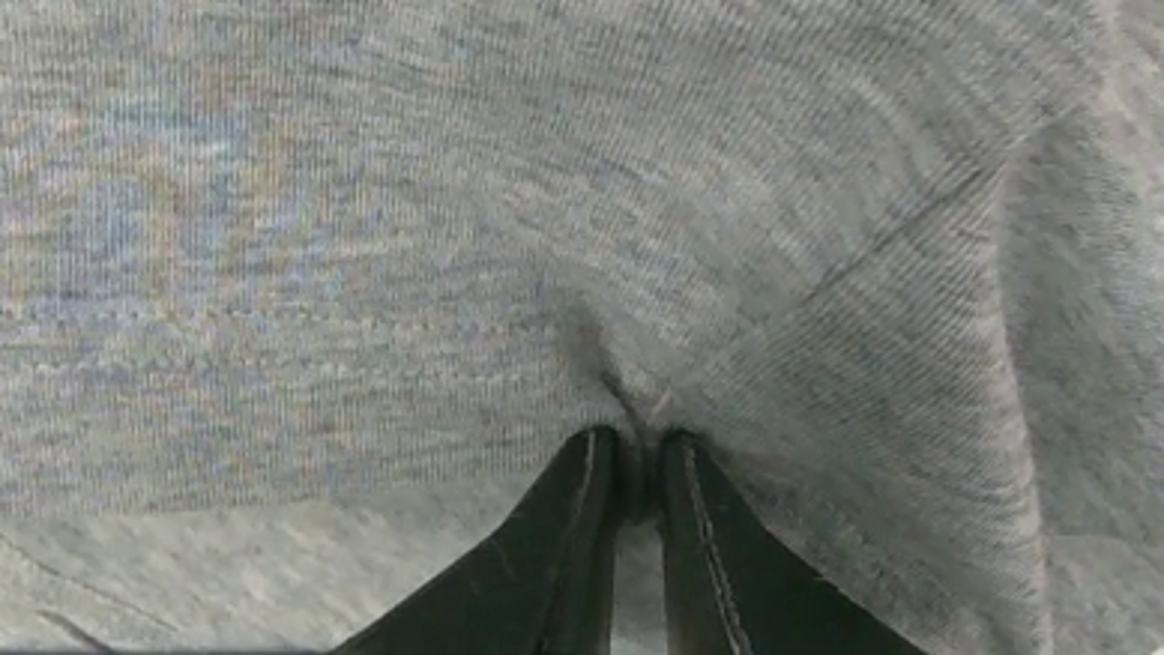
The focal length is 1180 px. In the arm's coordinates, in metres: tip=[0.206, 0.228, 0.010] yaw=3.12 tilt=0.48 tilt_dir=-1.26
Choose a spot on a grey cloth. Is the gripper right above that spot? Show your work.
Grey cloth: at (285, 55)
Going straight down, the gripper lands at: (635, 462)
Offset right in the picture: about -0.034 m
Offset up in the picture: about 0.052 m
Picture right, in the arm's axes = (cos(yaw), sin(yaw)) = (cos(3.12), sin(3.12)) = (-1.000, 0.022)
Picture up, in the arm's axes = (-sin(yaw), cos(yaw)) = (-0.022, -1.000)
Move = offset right * picture right + offset up * picture up = -0.034 * (-1.000, 0.022) + 0.052 * (-0.022, -1.000) = (0.033, -0.053) m
Target = tip + move = (0.206, 0.228) + (0.033, -0.053) = (0.239, 0.175) m
Length of the move = sqrt(0.033^2 + (-0.053)^2) = 0.062 m
Lined up (within 0.02 m)? 0.062 >= 0.02, so no
